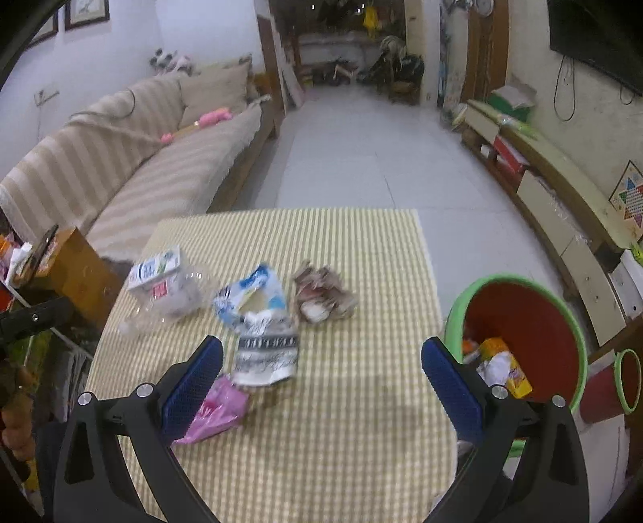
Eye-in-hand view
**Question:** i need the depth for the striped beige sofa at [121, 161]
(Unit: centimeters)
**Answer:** around 80.7 centimeters

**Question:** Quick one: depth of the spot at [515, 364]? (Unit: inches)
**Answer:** around 12.3 inches

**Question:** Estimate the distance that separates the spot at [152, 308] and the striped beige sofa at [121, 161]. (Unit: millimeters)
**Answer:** around 1078 millimeters

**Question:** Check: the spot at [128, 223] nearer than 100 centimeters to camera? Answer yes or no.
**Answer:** yes

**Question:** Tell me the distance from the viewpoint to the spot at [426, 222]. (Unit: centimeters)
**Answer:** around 104.6 centimeters

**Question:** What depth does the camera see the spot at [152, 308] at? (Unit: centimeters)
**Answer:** around 26.9 centimeters

